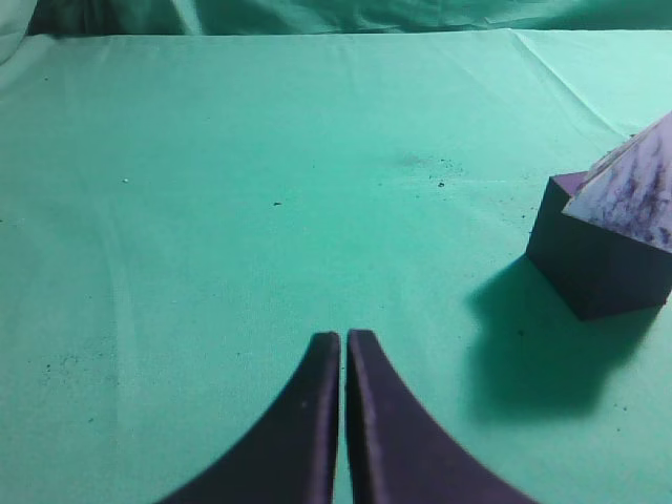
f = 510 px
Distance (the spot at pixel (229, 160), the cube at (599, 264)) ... 28.7 centimeters.
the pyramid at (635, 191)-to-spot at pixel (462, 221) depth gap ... 12.0 centimeters.
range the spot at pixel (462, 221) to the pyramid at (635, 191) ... 13.2 centimeters.
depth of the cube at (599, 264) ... 27.4 centimeters.
